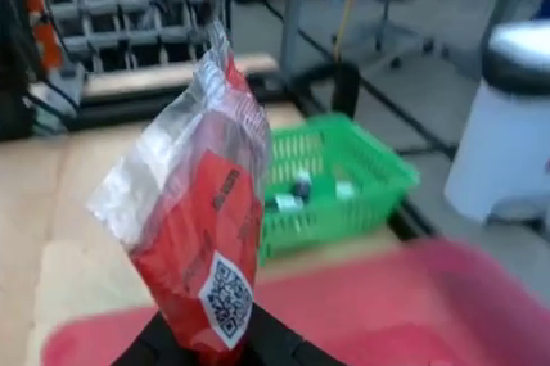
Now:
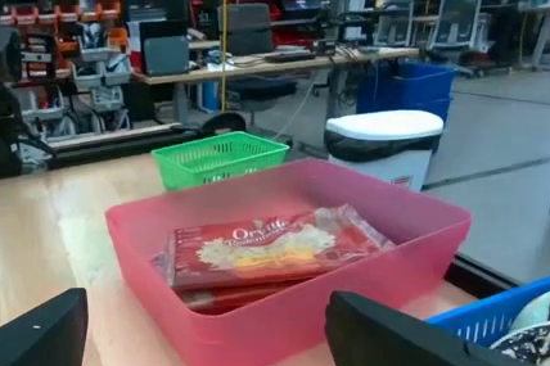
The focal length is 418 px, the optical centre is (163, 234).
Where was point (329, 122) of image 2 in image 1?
[498, 36]
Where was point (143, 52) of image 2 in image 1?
out of view
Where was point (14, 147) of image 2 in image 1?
[27, 100]
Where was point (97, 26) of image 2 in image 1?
out of view
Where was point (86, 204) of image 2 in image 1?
[91, 220]
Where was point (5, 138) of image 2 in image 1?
[13, 90]
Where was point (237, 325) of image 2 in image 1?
out of view
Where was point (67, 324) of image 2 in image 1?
on the gripper
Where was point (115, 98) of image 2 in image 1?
out of view
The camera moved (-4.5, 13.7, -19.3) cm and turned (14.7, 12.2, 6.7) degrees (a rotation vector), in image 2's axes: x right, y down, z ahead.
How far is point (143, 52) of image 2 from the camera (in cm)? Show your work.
Same point in image 1: out of view, so can't triangulate
Estimated depth: about 216.3 cm
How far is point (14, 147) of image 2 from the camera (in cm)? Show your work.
Same point in image 1: (27, 100)
Lens distortion: small
With the camera's turn undone = (27, 100) rotated by (-14.7, -12.2, -6.7) degrees = (-81, 227)
Shift in x = -81 - 14 = -95 px
Pixels from centre = -81 - 163 = -244 px
Depth = (focal length * move right - pixels from centre * move ahead) / shift = (418 * (-4.5) - (-244) * (-19.3)) / (-95) = (-1881 - 4709.2) / (-95) = -6590.2 / (-95) = 69.4 cm
